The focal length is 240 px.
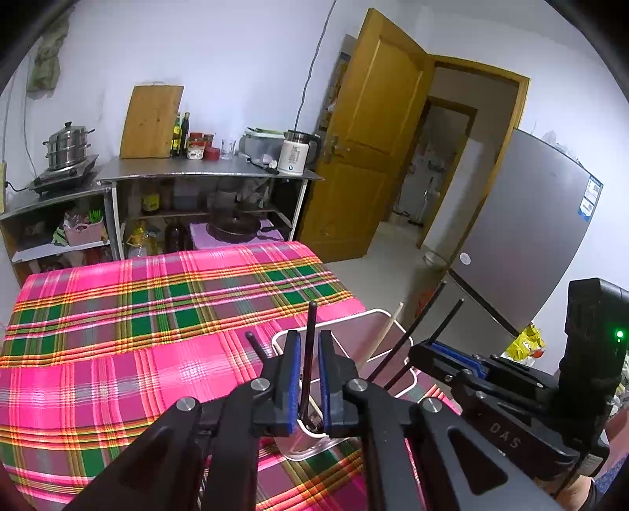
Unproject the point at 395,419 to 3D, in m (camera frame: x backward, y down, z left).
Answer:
(-0.061, 0.044, -0.025)

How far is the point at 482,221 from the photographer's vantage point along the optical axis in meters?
0.84

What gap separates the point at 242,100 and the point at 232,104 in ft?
0.23

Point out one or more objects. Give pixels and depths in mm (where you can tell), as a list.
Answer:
- steamer pot (67, 146)
- black chopstick (311, 334)
- steel counter (205, 171): 967 mm
- kettle (295, 155): 1143 mm
- wooden door (374, 157): 1548 mm

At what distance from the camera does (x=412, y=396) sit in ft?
1.11

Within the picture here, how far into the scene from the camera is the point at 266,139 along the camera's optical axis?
3.977ft

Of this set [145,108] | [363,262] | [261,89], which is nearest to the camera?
[145,108]

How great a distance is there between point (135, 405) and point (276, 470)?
0.630 ft

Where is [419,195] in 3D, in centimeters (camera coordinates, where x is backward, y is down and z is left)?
(-355.2, -130.2, -177.6)

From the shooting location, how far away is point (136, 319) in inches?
12.27

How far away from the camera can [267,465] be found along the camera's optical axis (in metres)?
0.21

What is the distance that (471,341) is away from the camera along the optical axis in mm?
947

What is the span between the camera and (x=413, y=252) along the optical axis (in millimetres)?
2730

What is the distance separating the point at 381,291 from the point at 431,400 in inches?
74.35

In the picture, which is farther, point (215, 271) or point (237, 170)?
point (237, 170)

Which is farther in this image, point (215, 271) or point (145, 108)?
point (145, 108)

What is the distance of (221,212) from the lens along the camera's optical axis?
4.449 feet

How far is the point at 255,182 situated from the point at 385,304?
1253mm
